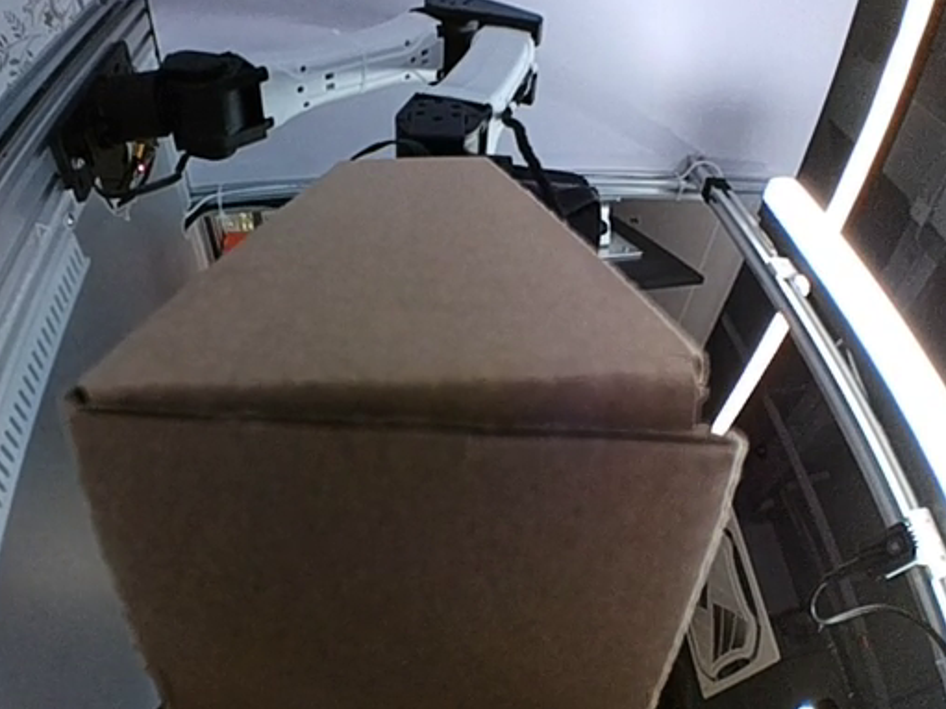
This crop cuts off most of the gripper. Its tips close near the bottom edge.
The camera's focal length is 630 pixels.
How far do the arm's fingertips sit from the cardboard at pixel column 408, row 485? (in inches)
Roughly 2.3 in

